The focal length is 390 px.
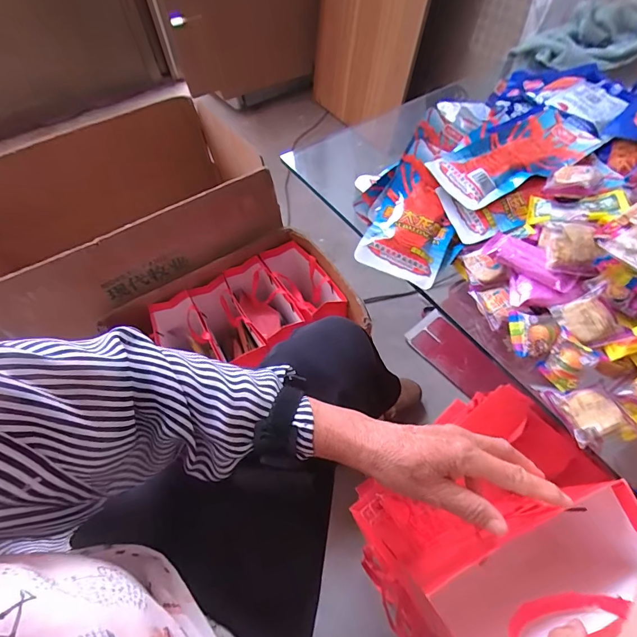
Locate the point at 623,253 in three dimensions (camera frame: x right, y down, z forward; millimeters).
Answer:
(277, -59, 352)

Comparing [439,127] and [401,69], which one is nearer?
[439,127]

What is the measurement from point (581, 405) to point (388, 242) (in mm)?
263

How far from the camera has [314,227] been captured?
59.02 inches

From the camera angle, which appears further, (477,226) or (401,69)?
(401,69)

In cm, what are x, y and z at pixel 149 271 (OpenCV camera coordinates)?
(-33.1, -9.2, 76.0)

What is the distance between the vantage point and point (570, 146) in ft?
1.63

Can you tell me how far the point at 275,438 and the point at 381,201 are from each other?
0.34m

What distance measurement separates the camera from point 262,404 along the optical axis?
33.0 centimetres

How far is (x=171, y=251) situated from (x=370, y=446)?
2.001 feet

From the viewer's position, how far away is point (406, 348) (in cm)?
97.7

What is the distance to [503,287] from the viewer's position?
17.15 inches

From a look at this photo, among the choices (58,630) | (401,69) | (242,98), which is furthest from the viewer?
(242,98)

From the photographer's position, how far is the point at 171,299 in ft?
2.58

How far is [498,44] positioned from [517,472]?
4.078 ft

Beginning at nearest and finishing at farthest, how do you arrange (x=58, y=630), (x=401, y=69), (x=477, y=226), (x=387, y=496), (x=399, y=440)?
(x=58, y=630), (x=399, y=440), (x=477, y=226), (x=387, y=496), (x=401, y=69)

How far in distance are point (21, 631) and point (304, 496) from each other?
225mm

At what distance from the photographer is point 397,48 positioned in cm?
119.6

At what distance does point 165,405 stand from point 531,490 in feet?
0.98

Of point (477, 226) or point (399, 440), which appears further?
point (477, 226)

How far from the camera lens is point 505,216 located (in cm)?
47.5

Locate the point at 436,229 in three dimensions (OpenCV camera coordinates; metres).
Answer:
(0.148, -0.112, 0.486)

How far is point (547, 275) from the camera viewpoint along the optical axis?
40.4 centimetres
